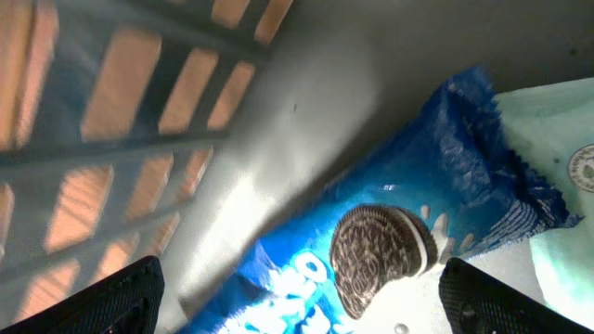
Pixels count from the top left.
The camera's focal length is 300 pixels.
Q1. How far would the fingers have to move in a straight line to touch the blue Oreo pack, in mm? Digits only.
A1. 54

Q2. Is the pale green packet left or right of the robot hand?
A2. right

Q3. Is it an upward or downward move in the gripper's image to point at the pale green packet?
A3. up

